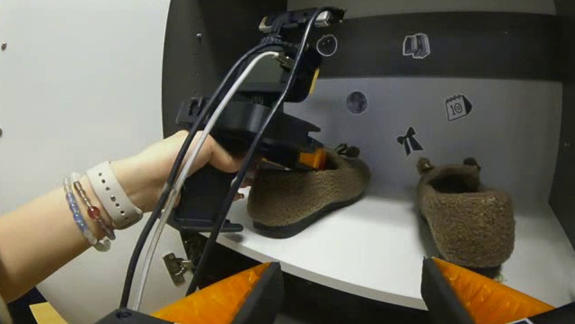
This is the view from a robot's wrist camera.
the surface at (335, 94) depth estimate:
48.0 centimetres
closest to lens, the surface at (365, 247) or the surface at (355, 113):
The surface at (365, 247)
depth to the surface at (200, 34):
38.2 centimetres
